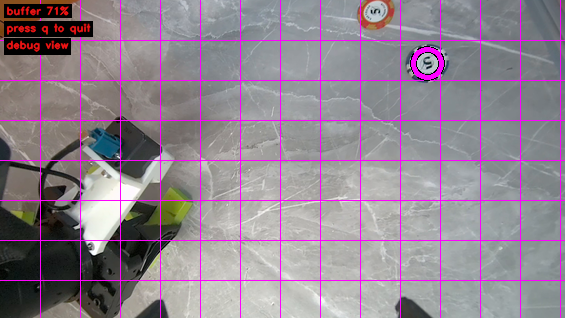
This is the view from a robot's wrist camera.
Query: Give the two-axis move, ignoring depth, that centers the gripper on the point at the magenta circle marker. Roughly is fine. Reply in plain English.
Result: To aim the arm at the point at the magenta circle marker, jog it 153 mm right and 81 mm up.
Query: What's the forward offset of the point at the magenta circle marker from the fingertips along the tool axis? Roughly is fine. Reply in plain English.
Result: The approach-axis offset between the TCP and the point at the magenta circle marker is 212 mm.
